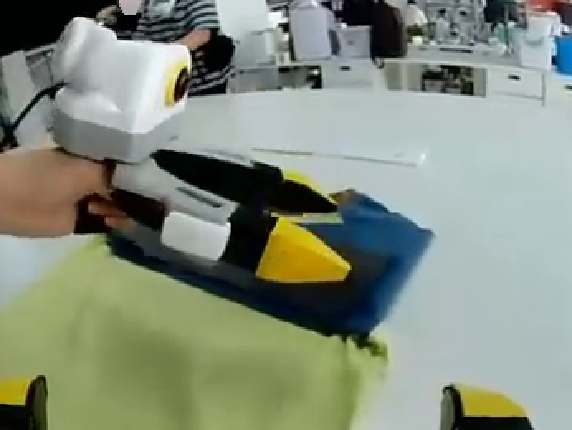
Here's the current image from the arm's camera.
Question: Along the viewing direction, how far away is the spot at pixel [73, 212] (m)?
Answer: The depth is 0.190 meters.

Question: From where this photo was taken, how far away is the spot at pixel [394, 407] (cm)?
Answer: I'd estimate 17.2 centimeters.

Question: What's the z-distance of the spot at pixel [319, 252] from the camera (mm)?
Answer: That's 164 millimeters.

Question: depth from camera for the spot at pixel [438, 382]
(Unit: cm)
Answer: I'd estimate 18.0 centimeters.

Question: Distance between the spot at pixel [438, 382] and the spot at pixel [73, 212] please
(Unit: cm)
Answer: They're about 24.8 centimeters apart.

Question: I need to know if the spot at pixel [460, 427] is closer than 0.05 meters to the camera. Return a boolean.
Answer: false

